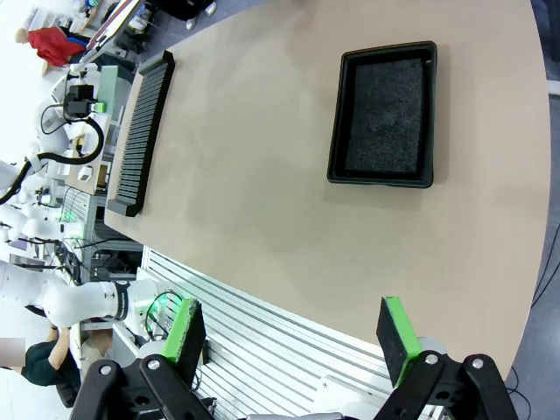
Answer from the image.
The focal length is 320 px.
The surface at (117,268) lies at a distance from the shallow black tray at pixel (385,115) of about 2.488 m.
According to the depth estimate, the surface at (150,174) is 0.800 m from the camera.
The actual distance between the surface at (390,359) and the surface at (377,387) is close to 0.478 m.
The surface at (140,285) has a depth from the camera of 0.961 m.
